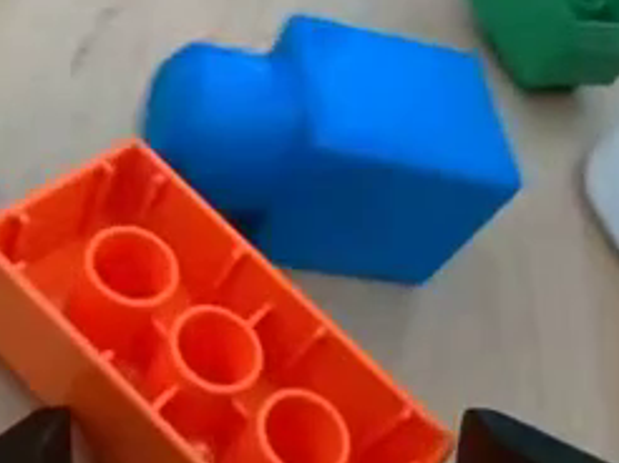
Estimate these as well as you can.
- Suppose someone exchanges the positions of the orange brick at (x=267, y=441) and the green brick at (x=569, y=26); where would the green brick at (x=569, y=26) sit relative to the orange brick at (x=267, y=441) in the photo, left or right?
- left
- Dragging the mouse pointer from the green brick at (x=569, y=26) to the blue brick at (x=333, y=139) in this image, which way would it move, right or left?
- left
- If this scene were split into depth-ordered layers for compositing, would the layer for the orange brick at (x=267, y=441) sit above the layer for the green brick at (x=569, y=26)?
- yes
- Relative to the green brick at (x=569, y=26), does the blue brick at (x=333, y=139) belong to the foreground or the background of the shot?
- the foreground
